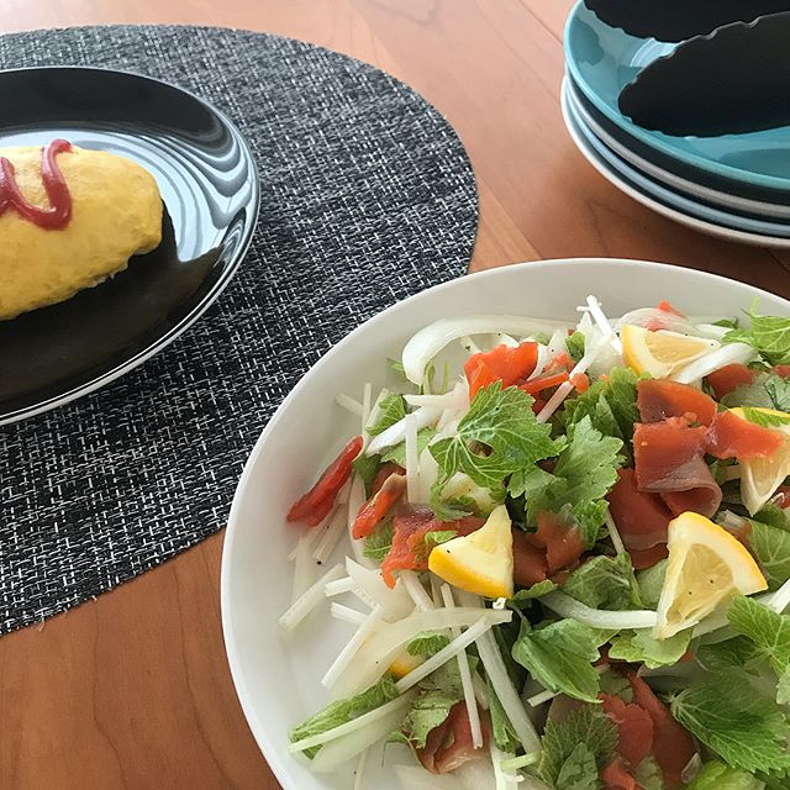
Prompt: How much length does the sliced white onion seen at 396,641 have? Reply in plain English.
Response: 6.5cm.

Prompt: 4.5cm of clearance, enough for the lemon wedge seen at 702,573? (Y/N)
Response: Y.

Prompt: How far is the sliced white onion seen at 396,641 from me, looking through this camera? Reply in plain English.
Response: 42.0cm or so.

